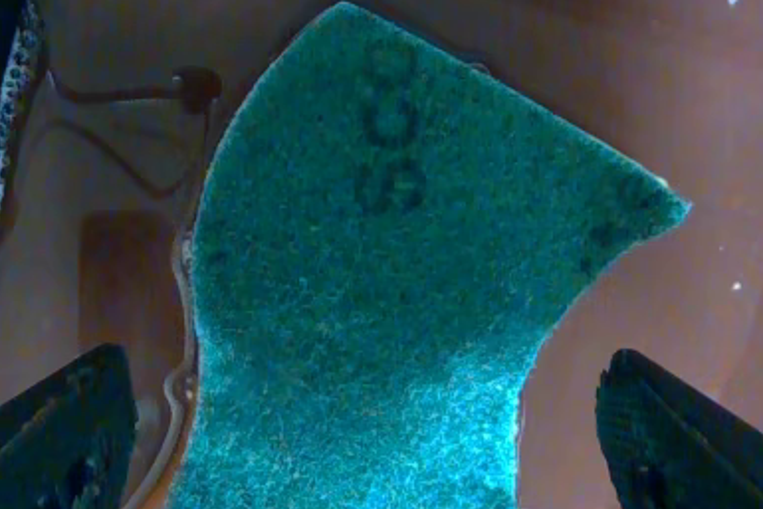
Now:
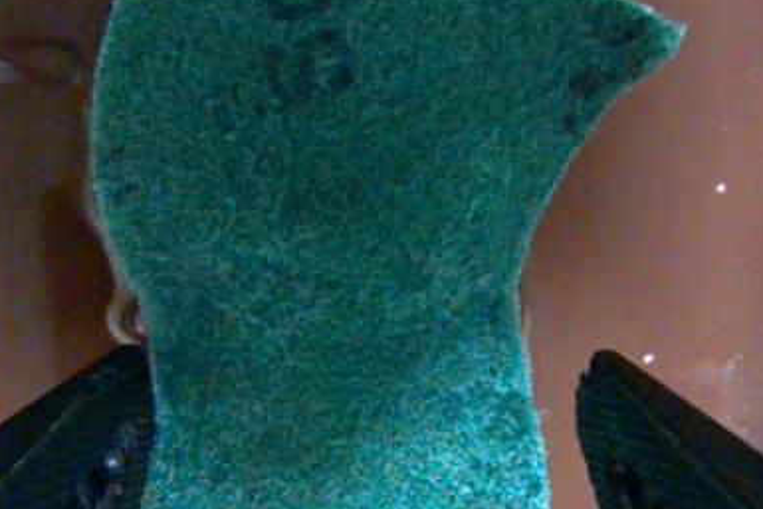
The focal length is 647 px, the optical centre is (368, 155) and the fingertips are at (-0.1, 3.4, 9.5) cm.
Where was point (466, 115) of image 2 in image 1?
[504, 245]
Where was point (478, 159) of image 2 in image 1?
[507, 281]
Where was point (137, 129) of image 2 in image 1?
[239, 208]
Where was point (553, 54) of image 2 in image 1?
[582, 208]
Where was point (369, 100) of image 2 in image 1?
[431, 220]
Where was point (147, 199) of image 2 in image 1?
[234, 265]
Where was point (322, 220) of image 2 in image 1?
[374, 310]
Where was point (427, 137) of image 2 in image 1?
[470, 258]
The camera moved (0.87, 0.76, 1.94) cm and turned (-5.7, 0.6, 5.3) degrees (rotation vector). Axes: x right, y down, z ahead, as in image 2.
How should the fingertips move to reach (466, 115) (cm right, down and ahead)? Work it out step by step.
Match in image 1: (504, 245)
Lens distortion: small
Without the rotation = (504, 245) rotated by (5.7, -0.6, -5.3) degrees = (501, 168)
Parallax in y = 168 - 115 = 53 px
Pixels from centre = 168 - 155 = 13 px
Depth = (focal length × move down - pixels from centre × move ahead) / parallax = (647 × 0.76 - 13 × 1.94) / 53 = (491.72 - 25.22) / 53 = 466.5 / 53 = 8.8 cm
Right of the camera = (x - centre x) × depth / focal length = (466 - 368) × 8.8 / 647 = 1.3 cm
Down from the camera = (y - centre y) × depth / focal length = (115 - 155) × 8.8 / 647 = -0.5 cm
From the fingertips = (right, down, depth) - fingertips = (1.3, -0.5, 8.8) - (-0.1, 3.4, 9.5) = (1.4, -3.9, -0.7) cm
Between the fingers? no
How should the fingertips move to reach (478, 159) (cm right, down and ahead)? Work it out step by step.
Match in image 1: (507, 281)
Lens distortion: small
Without the rotation = (507, 281) rotated by (5.7, -0.6, -5.3) degrees = (506, 202)
Parallax in y = 202 - 159 = 43 px
Pixels from centre = 202 - 155 = 47 px
Depth = (focal length × move down - pixels from centre × move ahead) / parallax = (647 × 0.76 - 47 × 1.94) / 43 = (491.72 - 91.18) / 43 = 400.54 / 43 = 9.3 cm
Right of the camera = (x - centre x) × depth / focal length = (478 - 368) × 9.3 / 647 = 1.6 cm
Down from the camera = (y - centre y) × depth / focal length = (159 - 155) × 9.3 / 647 = 0.1 cm
From the fingertips = (right, down, depth) - fingertips = (1.6, 0.1, 9.3) - (-0.1, 3.4, 9.5) = (1.7, -3.3, -0.2) cm
Between the fingers? no
